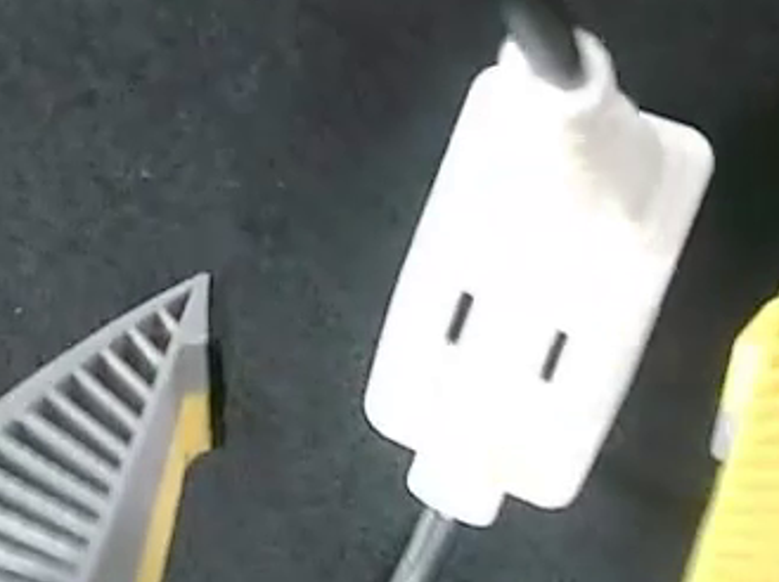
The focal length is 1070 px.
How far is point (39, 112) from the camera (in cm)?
14.0
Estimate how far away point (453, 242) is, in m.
0.11
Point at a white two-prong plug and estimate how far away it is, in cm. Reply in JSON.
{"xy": [569, 192], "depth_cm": 10.6}
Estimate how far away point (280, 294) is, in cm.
13.0
